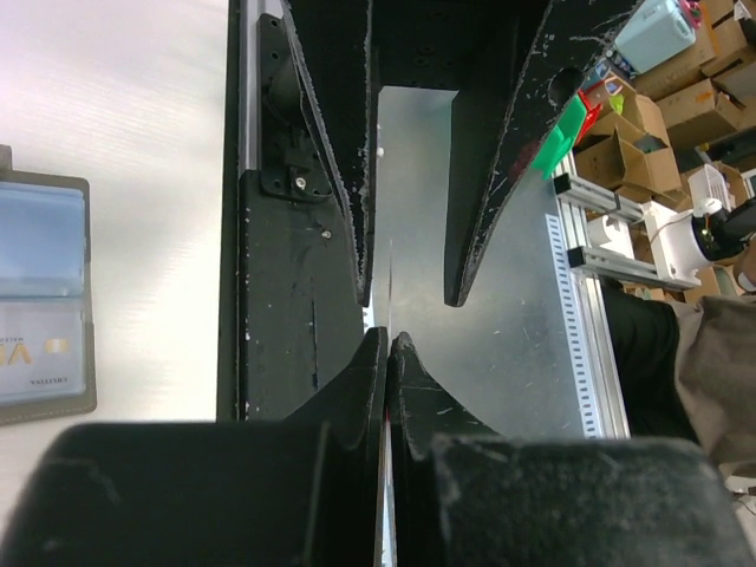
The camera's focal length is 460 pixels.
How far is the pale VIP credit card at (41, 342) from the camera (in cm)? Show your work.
True size ≈ 6.1 cm
Opposite edges: (41, 301), (43, 400)
Size in the image = √((43 - 41)² + (400 - 301)²) = 99 px
Depth = focal length × true size / size in the image = 460 × 6.1 / 99 = 28.3 cm
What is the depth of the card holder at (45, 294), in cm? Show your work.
True size ≈ 15.4 cm
Opposite edges: (48, 175), (48, 417)
Size in the image = 417 - 175 = 242 px
Depth = focal length × true size / size in the image = 460 × 15.4 / 242 = 29.3 cm
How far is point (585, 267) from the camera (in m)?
0.709
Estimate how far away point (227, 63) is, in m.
0.432
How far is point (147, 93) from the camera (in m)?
0.375
